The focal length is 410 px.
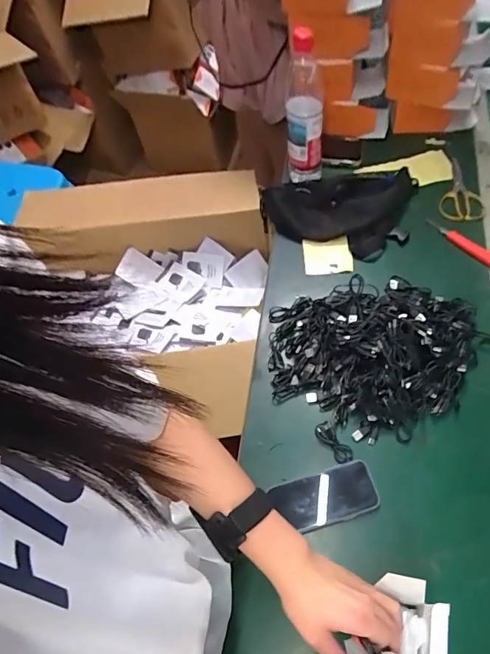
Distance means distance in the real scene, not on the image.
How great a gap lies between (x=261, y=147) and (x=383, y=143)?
0.735m

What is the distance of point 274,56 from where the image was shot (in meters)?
1.162

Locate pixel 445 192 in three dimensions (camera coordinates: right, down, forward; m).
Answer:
(0.417, -0.253, 0.873)

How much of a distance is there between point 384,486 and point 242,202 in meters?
0.679

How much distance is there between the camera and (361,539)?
470 mm

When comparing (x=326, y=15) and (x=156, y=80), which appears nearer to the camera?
(x=326, y=15)

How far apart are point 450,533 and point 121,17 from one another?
1926 mm

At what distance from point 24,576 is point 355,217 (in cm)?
77.1

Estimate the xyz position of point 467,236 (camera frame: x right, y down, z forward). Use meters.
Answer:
(0.433, -0.160, 0.792)

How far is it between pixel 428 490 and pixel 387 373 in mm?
181

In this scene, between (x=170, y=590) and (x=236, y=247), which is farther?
(x=236, y=247)

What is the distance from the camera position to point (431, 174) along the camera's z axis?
0.896m

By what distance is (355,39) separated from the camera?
887 millimetres

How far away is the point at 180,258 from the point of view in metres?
1.038

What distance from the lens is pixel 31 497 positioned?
0.225 meters

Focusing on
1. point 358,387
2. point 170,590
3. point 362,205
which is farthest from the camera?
point 362,205

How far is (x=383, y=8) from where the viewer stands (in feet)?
2.904

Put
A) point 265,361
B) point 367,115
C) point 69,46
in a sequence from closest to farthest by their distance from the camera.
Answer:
point 265,361, point 367,115, point 69,46

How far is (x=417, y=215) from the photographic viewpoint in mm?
847

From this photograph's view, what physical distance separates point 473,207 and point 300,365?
1.655ft

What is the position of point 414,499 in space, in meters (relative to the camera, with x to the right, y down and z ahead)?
(0.234, 0.237, 0.491)

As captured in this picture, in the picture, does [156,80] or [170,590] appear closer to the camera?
[170,590]

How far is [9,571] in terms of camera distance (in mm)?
196
